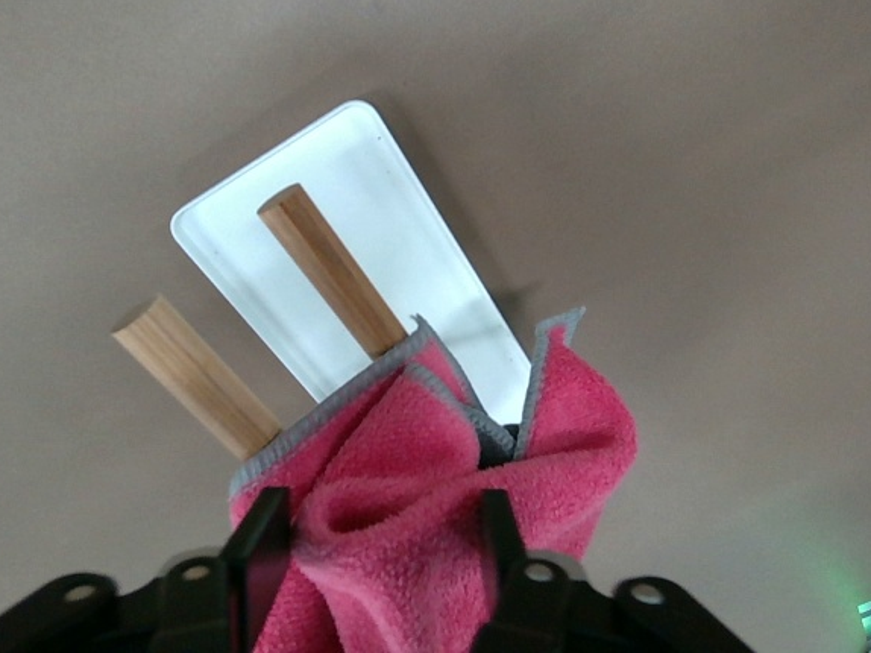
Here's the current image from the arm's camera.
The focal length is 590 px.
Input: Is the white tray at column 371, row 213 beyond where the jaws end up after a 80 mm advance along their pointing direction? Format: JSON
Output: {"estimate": true}
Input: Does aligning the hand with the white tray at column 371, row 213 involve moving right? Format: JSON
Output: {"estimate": false}
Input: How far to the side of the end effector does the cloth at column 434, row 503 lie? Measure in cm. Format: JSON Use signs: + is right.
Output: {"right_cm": 1.4}
